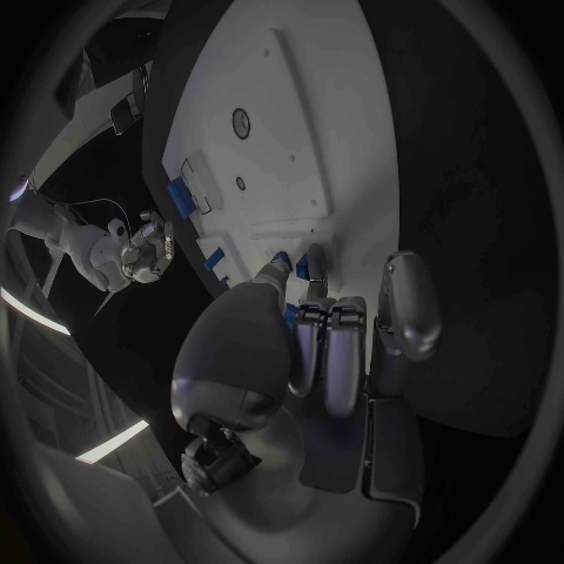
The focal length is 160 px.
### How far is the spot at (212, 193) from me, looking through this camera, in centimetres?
Its depth is about 18.7 centimetres.

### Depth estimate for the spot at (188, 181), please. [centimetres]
Its depth is about 18.9 centimetres.

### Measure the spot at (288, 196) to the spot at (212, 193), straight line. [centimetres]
I get 12.5 centimetres.

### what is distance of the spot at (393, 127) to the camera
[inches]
Approximately 2.3 inches.

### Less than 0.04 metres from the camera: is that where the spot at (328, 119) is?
Nope.

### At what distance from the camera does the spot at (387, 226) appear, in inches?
The depth is 3.7 inches.

